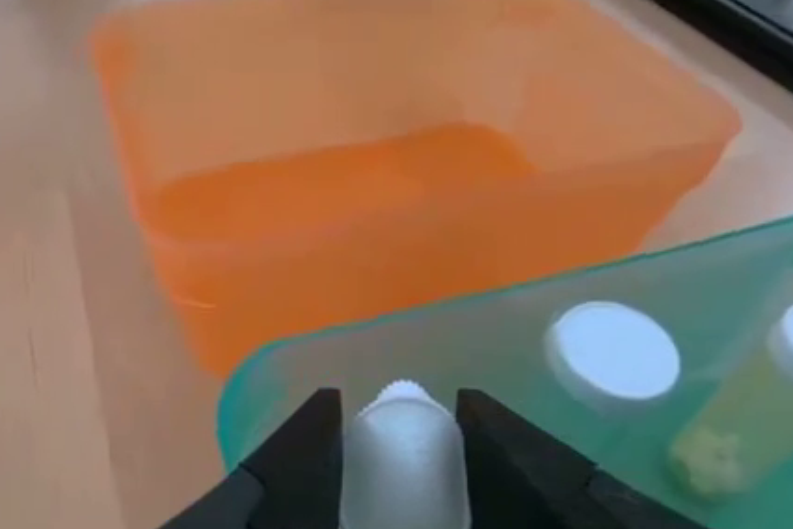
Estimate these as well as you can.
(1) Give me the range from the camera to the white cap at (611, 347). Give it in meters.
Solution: 0.131 m
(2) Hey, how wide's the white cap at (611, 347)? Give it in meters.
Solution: 0.026 m
